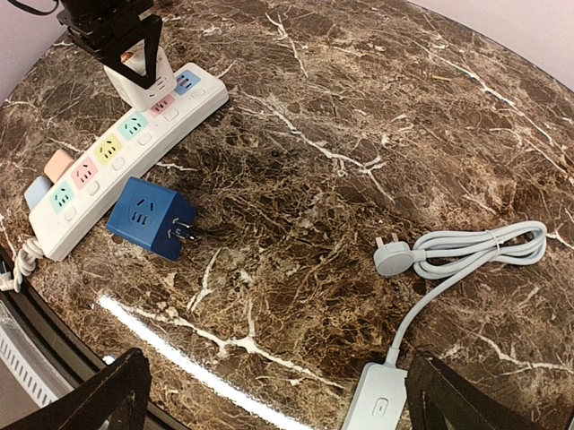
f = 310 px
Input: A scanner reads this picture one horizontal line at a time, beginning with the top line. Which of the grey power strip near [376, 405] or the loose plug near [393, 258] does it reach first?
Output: the loose plug
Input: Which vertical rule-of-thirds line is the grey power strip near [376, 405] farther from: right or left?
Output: left
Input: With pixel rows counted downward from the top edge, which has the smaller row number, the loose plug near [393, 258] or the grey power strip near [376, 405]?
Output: the loose plug
